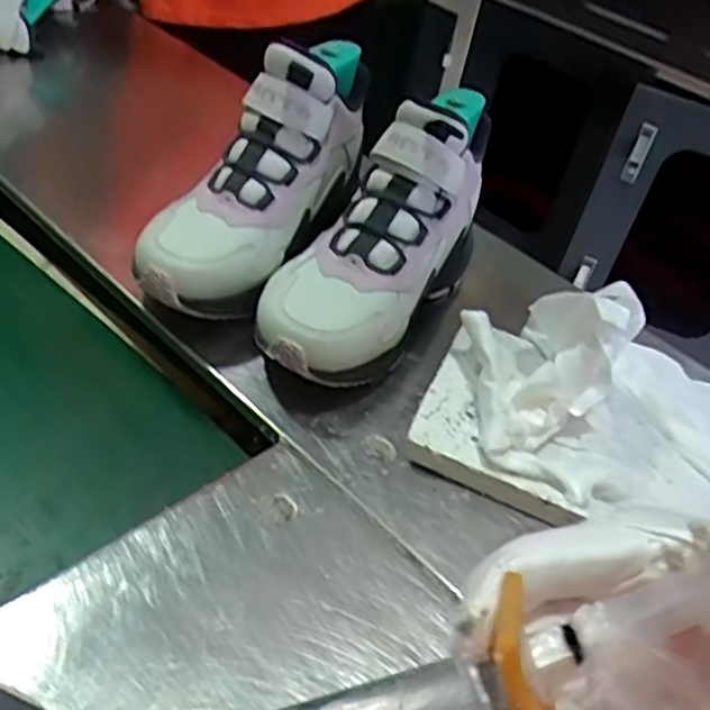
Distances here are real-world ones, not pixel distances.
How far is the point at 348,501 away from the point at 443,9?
1.531 m

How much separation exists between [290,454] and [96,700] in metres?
0.154

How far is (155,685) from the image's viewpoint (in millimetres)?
307

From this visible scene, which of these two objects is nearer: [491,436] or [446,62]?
[491,436]

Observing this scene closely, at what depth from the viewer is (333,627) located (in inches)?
13.37

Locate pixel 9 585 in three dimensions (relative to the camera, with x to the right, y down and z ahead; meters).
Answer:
(-0.166, 0.111, 0.362)

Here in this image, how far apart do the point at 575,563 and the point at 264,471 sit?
0.211 metres

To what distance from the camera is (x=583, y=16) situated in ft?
4.664

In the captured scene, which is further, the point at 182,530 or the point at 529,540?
the point at 182,530

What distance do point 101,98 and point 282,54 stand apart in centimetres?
54.4

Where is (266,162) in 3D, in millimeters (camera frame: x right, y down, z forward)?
(-55, -119, 468)

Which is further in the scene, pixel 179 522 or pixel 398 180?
pixel 398 180

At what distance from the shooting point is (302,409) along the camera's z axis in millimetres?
436

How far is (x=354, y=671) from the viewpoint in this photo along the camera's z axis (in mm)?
327

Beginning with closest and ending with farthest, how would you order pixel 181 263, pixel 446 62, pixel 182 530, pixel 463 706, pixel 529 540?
pixel 463 706 < pixel 529 540 < pixel 182 530 < pixel 181 263 < pixel 446 62

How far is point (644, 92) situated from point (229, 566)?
1258 mm

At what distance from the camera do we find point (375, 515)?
39.1 centimetres

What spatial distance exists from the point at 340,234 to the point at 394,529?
179 mm

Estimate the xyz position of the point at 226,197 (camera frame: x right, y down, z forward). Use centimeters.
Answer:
(-8.0, -9.8, 46.9)

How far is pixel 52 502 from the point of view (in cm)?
39.5

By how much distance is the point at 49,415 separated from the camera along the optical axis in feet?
1.437

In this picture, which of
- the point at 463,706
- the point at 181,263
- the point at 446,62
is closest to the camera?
the point at 463,706

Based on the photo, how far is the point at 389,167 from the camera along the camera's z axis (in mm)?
449
